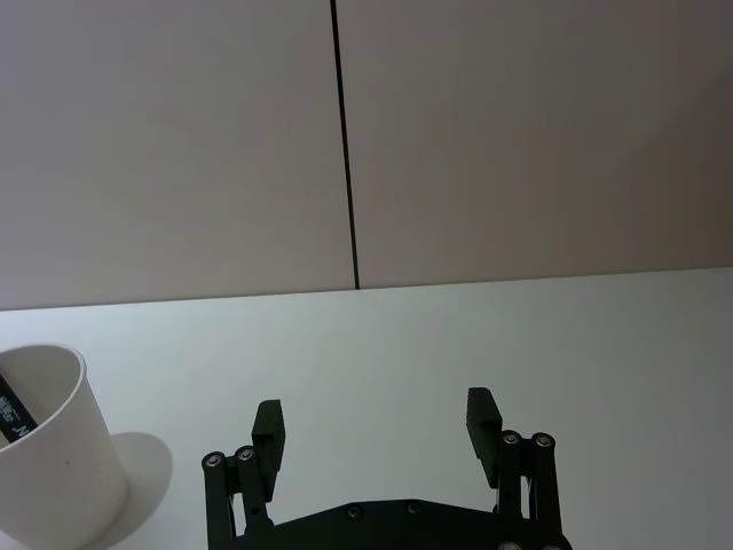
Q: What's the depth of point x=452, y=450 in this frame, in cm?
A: 33.7 cm
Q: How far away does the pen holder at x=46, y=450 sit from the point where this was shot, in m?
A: 0.239 m
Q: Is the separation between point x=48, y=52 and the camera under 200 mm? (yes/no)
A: No
